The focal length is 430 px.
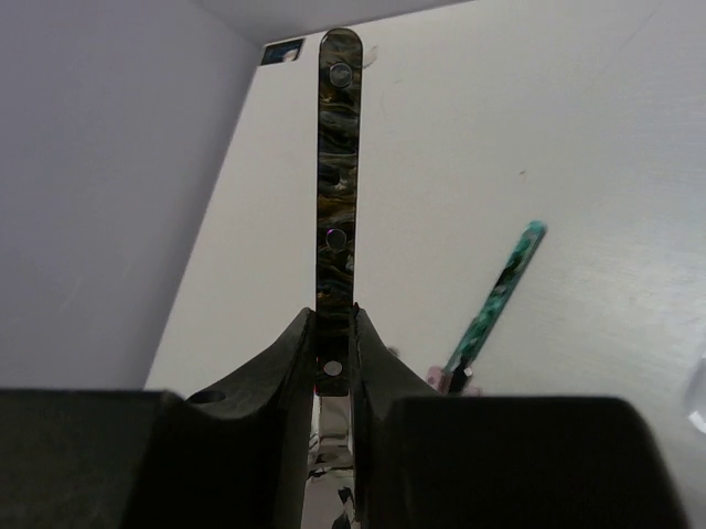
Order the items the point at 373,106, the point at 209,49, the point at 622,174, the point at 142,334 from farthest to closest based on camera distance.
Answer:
the point at 142,334
the point at 209,49
the point at 373,106
the point at 622,174

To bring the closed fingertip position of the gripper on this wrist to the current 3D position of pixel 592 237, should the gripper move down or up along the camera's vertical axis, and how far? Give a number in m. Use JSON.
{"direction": "up", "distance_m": 0.040}

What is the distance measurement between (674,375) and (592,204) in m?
0.120

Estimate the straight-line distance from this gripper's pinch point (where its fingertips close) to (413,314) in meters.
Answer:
0.238

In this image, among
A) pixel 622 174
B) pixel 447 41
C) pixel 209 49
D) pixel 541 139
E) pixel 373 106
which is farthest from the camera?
pixel 209 49

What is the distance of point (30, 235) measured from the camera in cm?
59.1

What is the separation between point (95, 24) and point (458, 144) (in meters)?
0.524

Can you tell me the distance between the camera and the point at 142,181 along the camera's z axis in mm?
663

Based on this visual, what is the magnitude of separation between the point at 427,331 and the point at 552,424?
0.337 meters

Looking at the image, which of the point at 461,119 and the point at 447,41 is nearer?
the point at 461,119

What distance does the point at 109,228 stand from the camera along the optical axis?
652mm

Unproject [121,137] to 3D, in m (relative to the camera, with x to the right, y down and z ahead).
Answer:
(-0.340, -0.197, 0.628)

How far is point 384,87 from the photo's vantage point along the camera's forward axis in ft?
1.556

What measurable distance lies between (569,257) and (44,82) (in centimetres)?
65.4

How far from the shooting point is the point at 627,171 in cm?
28.9

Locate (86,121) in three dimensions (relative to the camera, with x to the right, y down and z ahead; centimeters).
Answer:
(-37.2, -20.9, 59.6)

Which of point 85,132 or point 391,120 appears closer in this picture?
point 391,120

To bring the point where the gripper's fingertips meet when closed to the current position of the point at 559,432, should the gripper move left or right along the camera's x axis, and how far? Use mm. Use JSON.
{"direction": "right", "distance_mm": 22}

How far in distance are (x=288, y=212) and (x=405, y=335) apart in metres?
0.244

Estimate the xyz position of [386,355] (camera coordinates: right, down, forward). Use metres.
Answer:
(0.008, 0.019, 0.100)

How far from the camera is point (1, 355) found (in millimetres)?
608

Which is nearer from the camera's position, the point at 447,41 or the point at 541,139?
the point at 541,139

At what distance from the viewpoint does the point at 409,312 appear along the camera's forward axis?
15.03 inches

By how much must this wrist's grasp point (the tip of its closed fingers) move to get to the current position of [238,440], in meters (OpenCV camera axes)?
(-0.006, 0.002, -0.102)

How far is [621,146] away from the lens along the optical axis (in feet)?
0.967

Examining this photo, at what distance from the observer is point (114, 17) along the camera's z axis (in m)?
0.583

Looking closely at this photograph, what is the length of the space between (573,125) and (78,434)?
36.5cm
